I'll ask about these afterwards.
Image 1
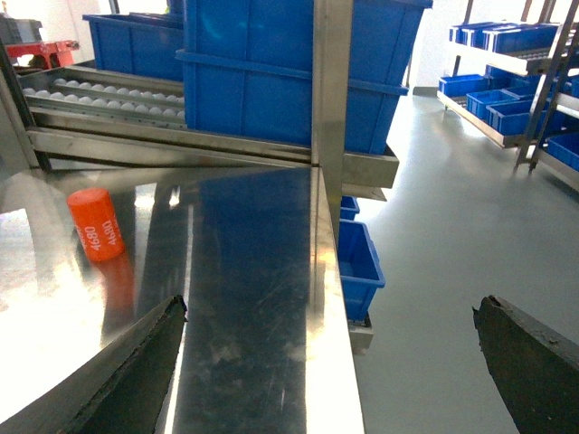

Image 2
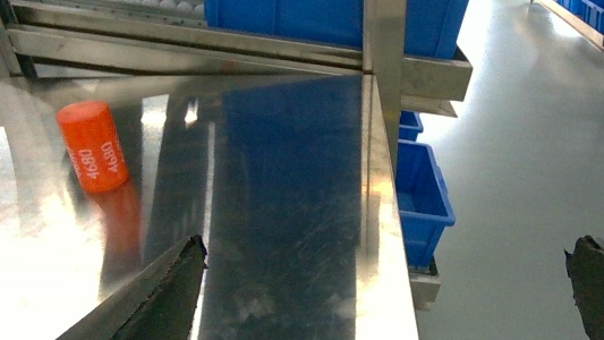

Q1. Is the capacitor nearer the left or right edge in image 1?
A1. Left

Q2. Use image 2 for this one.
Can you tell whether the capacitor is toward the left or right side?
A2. Left

